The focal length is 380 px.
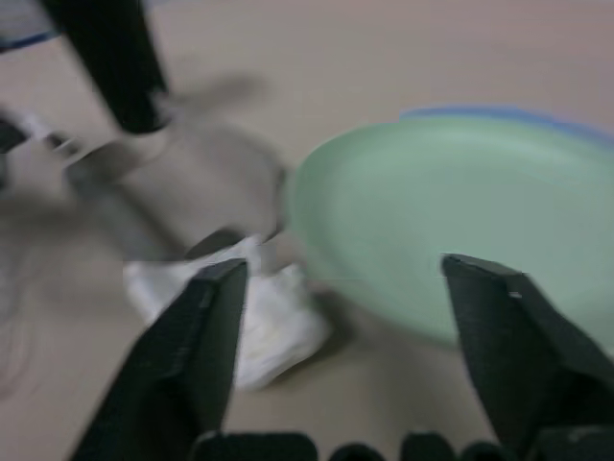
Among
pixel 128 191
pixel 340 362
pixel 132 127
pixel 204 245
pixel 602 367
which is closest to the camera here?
pixel 602 367

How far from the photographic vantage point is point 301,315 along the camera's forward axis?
0.510 feet

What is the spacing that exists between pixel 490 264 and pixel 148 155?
286 mm

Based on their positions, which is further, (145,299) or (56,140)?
(56,140)

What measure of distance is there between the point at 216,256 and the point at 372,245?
8.0cm

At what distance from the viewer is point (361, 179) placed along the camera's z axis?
0.756ft

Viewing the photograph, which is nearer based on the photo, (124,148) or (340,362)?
(340,362)

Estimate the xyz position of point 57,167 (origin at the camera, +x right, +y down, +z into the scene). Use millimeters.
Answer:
(-206, -53, 314)

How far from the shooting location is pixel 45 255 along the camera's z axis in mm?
239

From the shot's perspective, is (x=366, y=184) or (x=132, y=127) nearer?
(x=366, y=184)

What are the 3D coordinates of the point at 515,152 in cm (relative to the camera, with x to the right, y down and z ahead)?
(14.2, -5.2, 24.9)

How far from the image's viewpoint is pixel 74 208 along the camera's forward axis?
27.2 centimetres

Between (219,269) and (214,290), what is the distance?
0.013 metres

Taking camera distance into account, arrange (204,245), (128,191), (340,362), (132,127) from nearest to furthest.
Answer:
(340,362) < (204,245) < (128,191) < (132,127)

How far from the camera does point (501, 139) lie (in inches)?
10.05

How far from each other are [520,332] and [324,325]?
9.6cm

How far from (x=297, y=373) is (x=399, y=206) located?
11.1 centimetres

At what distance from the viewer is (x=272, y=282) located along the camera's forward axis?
0.163 metres

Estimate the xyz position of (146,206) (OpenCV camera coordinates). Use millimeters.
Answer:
(-104, -16, 252)

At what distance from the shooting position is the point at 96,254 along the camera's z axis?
0.233m

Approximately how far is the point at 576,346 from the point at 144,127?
351 mm

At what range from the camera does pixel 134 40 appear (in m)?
0.292

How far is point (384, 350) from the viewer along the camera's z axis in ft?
0.531
